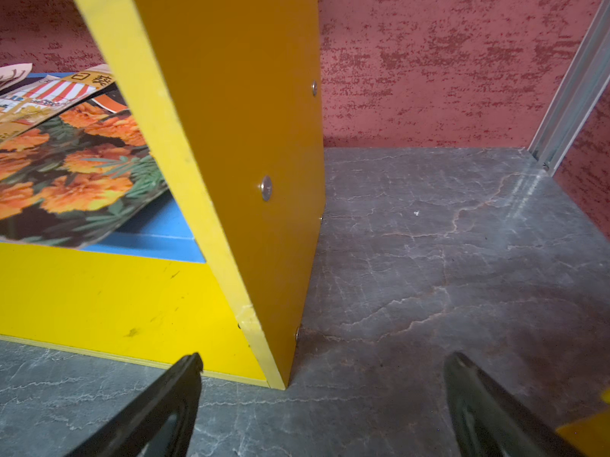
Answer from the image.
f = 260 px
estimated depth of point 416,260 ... 24.7 cm
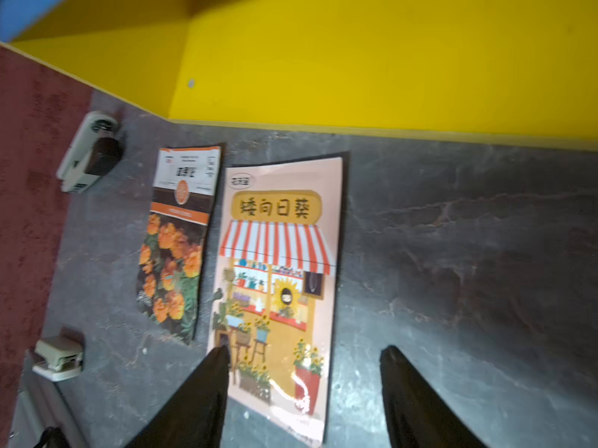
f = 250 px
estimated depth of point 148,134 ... 32.2 cm
